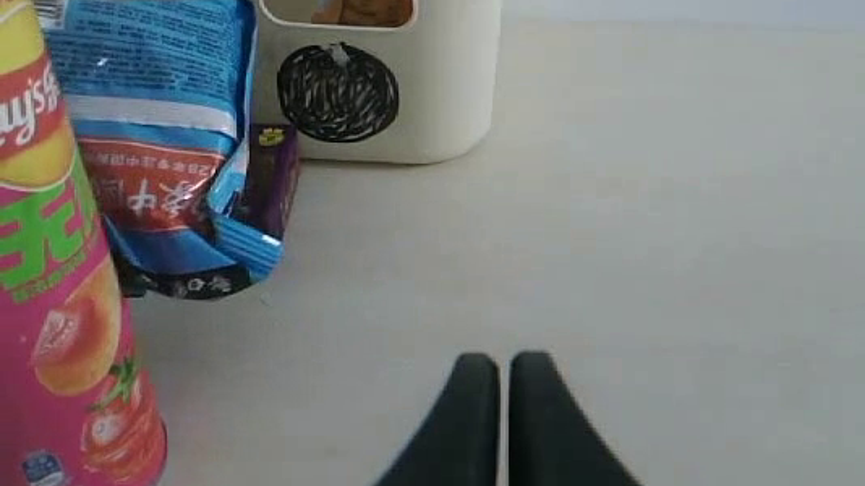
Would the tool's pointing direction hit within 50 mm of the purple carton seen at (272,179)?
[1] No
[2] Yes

1

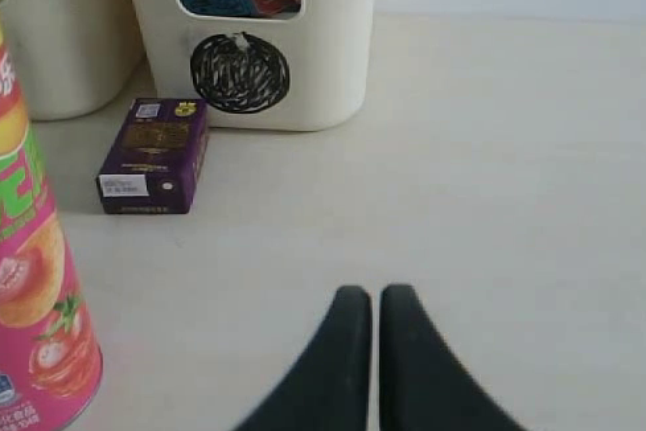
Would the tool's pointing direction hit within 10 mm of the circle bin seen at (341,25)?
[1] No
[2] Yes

1

